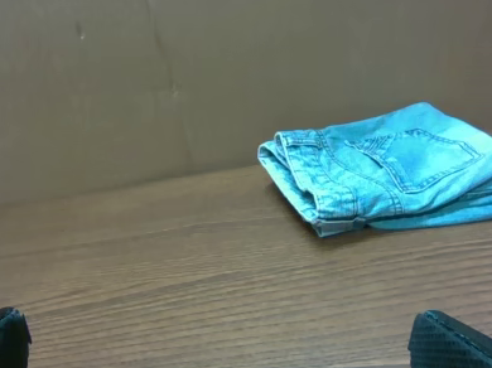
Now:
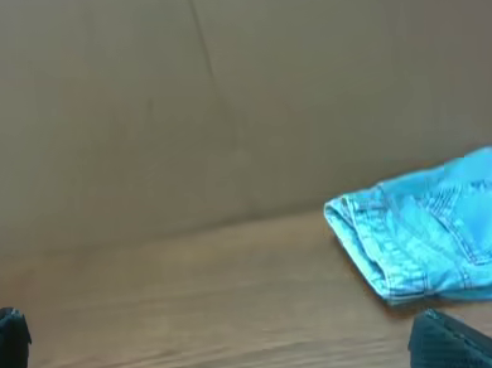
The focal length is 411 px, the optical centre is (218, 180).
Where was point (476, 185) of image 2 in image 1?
[409, 133]
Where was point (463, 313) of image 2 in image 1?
[394, 239]
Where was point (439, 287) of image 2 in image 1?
[370, 212]
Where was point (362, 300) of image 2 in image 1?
[294, 236]
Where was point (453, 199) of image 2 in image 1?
[387, 143]
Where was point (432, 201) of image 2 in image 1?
[366, 144]
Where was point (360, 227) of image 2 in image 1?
[292, 162]
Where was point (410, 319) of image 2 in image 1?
[342, 249]
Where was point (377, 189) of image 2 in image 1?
[312, 130]
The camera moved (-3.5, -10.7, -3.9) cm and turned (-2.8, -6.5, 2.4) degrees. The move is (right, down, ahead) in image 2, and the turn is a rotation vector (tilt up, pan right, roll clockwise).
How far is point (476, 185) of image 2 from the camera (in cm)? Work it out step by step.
Same point in image 1: (409, 133)
Lens distortion: small
With the camera's turn undone = (409, 133) rotated by (2.8, 6.5, -2.4) degrees = (468, 99)
Parallax in y = 99 - 185 = -86 px
Pixels from centre = 99 - 180 = -81 px
Depth = (focal length * move down - pixels from centre * move ahead) / parallax = (411 * (-10.7) - (-81) * (-3.9)) / (-86) = (-4397.7 - 315.9) / (-86) = -4713.6 / (-86) = 54.8 cm
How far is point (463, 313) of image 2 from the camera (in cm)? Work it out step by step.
Same point in image 1: (394, 239)
Lens distortion: small
With the camera's turn undone = (394, 239) rotated by (2.8, 6.5, -2.4) degrees = (453, 213)
Parallax in y = 213 - 313 = -100 px
Pixels from centre = 213 - 180 = 33 px
Depth = (focal length * move down - pixels from centre * move ahead) / parallax = (411 * (-10.7) - 33 * (-3.9)) / (-100) = (-4397.7 - (-128.7)) / (-100) = -4269 / (-100) = 42.7 cm
